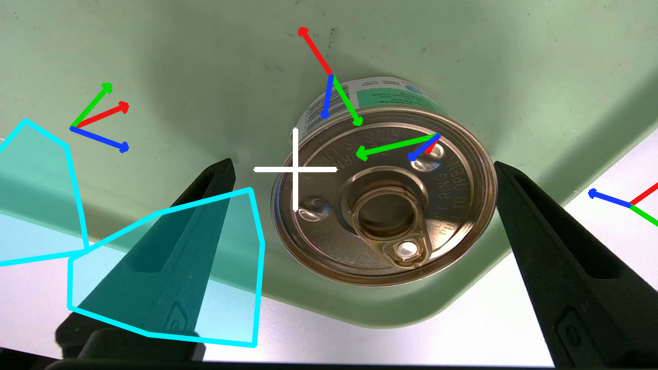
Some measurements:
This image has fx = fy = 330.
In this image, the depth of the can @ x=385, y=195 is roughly 0.10 m.
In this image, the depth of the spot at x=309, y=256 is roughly 0.11 m.
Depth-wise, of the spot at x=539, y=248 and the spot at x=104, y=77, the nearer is the spot at x=539, y=248.
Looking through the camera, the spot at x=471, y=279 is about 0.16 m away.
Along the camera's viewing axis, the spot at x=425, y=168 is 0.09 m out.
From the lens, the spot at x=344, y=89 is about 0.10 m away.
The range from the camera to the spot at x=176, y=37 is 0.10 m.
